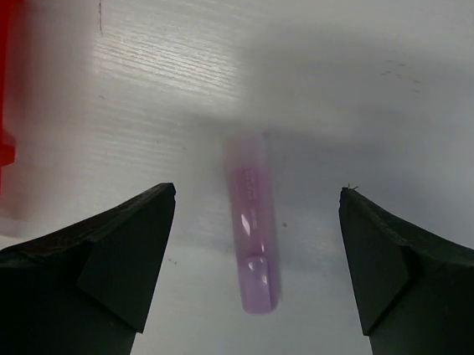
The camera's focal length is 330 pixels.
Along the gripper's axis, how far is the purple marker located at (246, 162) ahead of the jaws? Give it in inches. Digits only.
1.5

